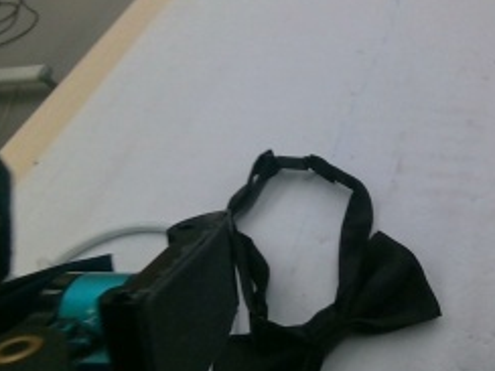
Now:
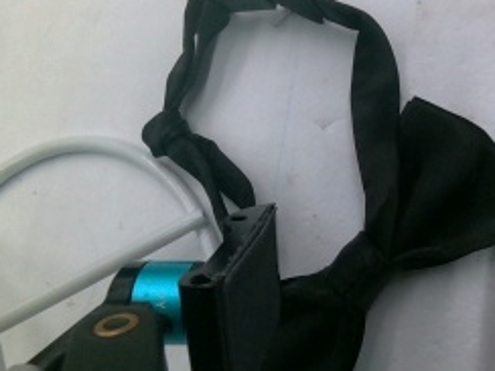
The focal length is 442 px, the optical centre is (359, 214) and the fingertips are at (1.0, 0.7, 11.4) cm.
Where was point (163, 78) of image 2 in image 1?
[228, 196]
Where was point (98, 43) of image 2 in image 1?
[191, 169]
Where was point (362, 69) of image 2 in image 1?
[351, 211]
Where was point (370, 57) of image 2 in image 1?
[357, 205]
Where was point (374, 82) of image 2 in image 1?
[357, 219]
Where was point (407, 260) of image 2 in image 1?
[357, 322]
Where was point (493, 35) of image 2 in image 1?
[432, 206]
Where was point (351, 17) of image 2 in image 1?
[351, 182]
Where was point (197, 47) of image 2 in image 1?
[254, 183]
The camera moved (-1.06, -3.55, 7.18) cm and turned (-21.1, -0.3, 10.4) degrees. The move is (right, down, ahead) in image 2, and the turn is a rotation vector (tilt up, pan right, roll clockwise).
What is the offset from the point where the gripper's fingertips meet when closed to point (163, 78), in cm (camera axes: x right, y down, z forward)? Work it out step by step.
In image 1: (228, 196)
Lens distortion: small
With the camera's turn undone = (228, 196) rotated by (21.1, 0.3, -10.4) degrees = (204, 51)
Disparity in x = 204 − 163 = 41 px
Pixels from centre = 204 − 359 = -155 px
Depth = (focal length × move right − pixels from centre × move ahead) ÷ disparity = (442 × (-1.06) − (-155) × 7.18) ÷ 41 = (-468.52 − (-1112.9)) ÷ 41 = 644.38 ÷ 41 = 15.7 cm
Right of the camera = (x − centre x) × depth ÷ focal length = (163 − 359) × 15.7 ÷ 442 = -7.0 cm
Down from the camera = (y − centre y) × depth ÷ focal length = (78 − 214) × 15.7 ÷ 442 = -4.8 cm
From the fingertips = (right, down, depth) − fingertips = (-7.0, -4.8, 15.7) − (1.0, 0.7, 11.4) = (-8.0, -5.5, 4.3) cm
Between the fingers? no
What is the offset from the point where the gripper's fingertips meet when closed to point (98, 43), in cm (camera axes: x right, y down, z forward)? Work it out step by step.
In image 1: (191, 169)
Lens distortion: small
With the camera's turn undone = (191, 169) rotated by (21.1, 0.3, -10.4) degrees = (155, 27)
Disparity in x = 155 − 98 = 57 px
Pixels from centre = 155 − 359 = -204 px
Depth = (focal length × move right − pixels from centre × move ahead) ÷ disparity = (442 × (-1.06) − (-204) × 7.18) ÷ 57 = (-468.52 − (-1464.72)) ÷ 57 = 996.2 ÷ 57 = 17.5 cm
Right of the camera = (x − centre x) × depth ÷ focal length = (98 − 359) × 17.5 ÷ 442 = -10.3 cm
Down from the camera = (y − centre y) × depth ÷ focal length = (43 − 214) × 17.5 ÷ 442 = -6.8 cm
From the fingertips = (right, down, depth) − fingertips = (-10.3, -6.8, 17.5) − (1.0, 0.7, 11.4) = (-11.3, -7.5, 6.1) cm
Between the fingers? no
